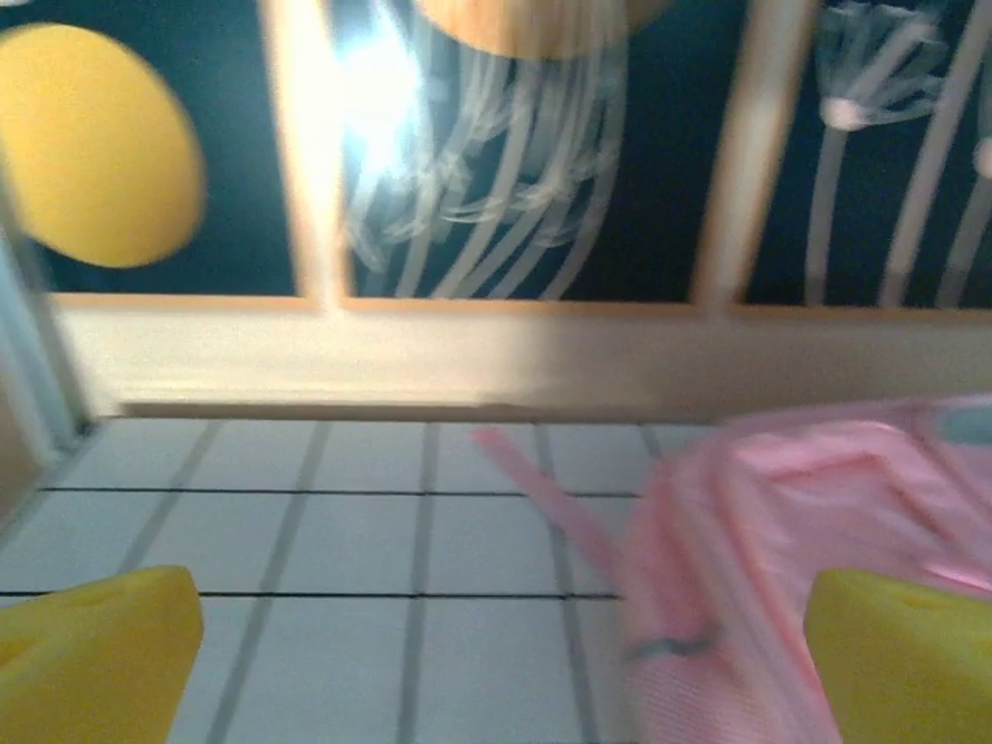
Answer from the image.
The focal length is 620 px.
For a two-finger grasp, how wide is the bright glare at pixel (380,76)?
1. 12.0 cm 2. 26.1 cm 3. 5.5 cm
3
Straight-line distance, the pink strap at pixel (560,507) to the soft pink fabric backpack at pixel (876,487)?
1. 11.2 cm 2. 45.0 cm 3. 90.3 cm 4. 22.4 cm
4
